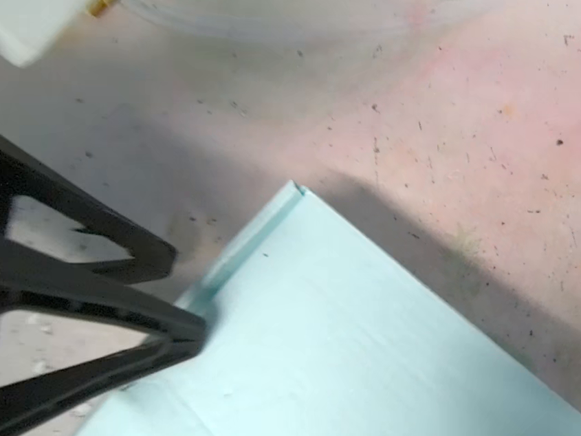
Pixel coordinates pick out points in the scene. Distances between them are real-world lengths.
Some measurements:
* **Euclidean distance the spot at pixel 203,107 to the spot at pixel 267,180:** 6.7 centimetres
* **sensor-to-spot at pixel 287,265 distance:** 19.6 centimetres
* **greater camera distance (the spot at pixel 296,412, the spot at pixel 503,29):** the spot at pixel 503,29
